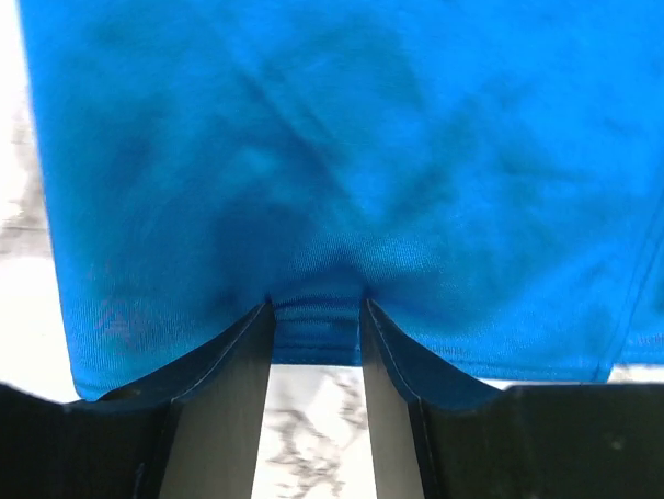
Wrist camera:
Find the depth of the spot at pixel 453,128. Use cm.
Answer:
It's about 13.6 centimeters away.
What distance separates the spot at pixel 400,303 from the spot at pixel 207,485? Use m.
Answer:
Approximately 0.094 meters.
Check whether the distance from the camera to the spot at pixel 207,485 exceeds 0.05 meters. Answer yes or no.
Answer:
Yes
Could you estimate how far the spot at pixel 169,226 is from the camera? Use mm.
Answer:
Around 134 millimeters.
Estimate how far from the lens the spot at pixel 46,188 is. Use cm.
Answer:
The spot at pixel 46,188 sits about 12.5 centimeters away.
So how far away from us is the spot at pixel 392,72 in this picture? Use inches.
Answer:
Close to 5.0 inches.
